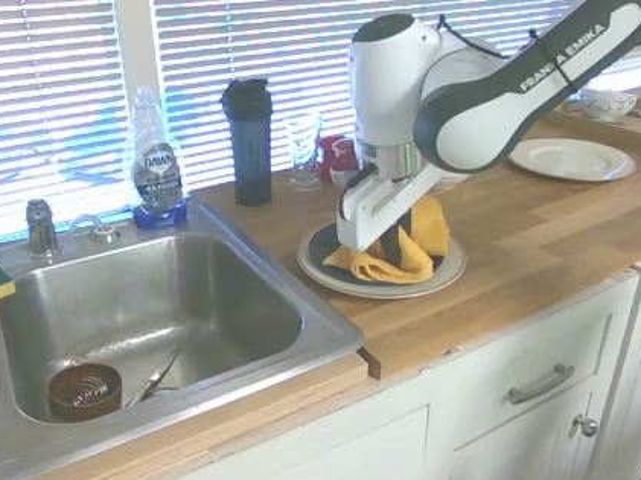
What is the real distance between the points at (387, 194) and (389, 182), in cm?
1.9
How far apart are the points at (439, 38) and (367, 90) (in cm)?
9.2
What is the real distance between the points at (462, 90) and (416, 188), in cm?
24.0
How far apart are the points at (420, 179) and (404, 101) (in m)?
0.161
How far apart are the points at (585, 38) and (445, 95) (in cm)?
12.7
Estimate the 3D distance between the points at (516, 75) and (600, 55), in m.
0.071
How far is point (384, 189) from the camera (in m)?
0.740
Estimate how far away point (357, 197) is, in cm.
71.8
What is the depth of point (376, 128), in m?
0.696
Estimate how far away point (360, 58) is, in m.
0.656
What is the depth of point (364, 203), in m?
0.718
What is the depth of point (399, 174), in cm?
72.6
